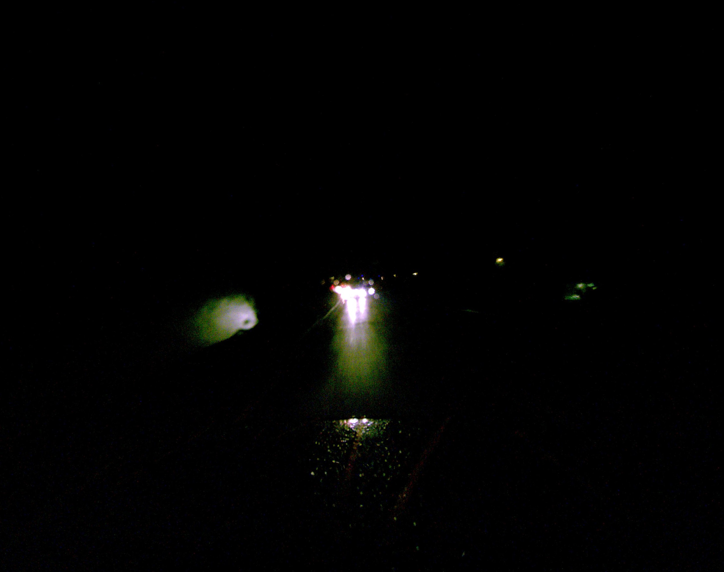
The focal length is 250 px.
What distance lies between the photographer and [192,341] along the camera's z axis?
5.56 metres

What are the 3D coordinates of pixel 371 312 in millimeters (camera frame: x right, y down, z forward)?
(468, 1406, 15041)

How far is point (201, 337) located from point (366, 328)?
5653mm

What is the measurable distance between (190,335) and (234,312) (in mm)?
2583

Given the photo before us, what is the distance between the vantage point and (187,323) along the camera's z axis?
18.0 ft

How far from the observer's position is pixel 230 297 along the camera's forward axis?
7.86m

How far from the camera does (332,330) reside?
32.4ft

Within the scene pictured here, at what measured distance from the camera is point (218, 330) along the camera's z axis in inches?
268

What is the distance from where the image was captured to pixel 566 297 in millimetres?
60961

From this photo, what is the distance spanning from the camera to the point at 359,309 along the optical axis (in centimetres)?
1801

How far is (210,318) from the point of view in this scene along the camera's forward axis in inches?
257

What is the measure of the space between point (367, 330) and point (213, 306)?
5.05 metres

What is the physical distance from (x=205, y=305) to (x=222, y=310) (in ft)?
3.00

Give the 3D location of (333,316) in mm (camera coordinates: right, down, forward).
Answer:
(-1651, 1539, 14266)

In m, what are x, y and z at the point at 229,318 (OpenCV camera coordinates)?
(-4.05, 0.89, 7.67)

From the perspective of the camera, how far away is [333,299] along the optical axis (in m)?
29.6
